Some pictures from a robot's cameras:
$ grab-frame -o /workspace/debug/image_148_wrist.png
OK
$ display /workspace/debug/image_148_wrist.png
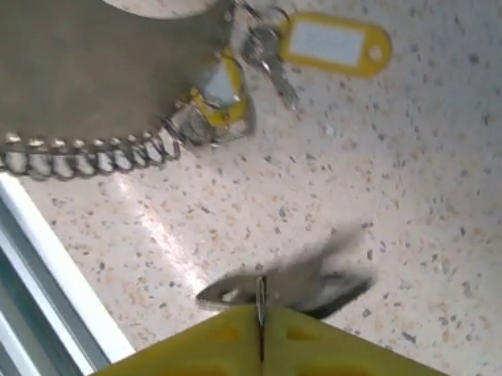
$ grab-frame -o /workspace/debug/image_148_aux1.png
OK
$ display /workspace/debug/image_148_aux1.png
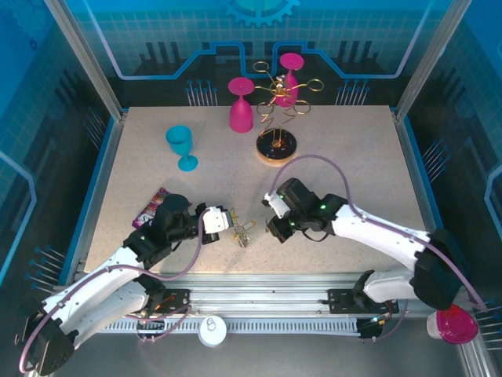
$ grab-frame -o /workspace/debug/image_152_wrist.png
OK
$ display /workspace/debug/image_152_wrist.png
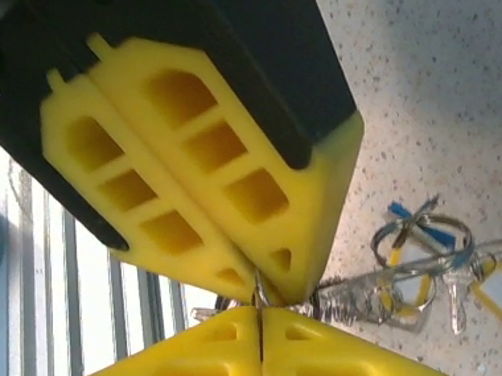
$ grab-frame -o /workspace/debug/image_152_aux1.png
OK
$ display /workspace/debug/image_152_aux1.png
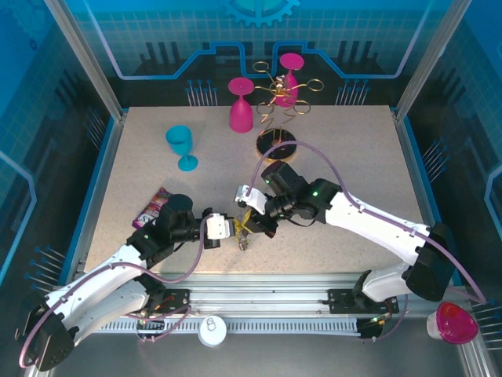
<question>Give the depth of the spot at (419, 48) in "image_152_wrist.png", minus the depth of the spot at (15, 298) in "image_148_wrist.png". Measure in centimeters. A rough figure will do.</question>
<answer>4cm</answer>
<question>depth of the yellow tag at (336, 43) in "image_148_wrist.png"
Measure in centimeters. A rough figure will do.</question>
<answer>21cm</answer>
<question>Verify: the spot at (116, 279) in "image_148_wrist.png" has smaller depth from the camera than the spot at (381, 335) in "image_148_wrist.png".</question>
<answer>no</answer>
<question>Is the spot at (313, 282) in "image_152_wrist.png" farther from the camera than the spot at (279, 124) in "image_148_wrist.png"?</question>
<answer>no</answer>
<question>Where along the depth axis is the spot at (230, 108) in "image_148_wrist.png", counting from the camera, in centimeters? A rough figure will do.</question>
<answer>22cm</answer>
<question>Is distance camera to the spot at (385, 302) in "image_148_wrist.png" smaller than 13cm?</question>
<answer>no</answer>
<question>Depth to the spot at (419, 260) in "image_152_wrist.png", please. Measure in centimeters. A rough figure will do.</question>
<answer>27cm</answer>
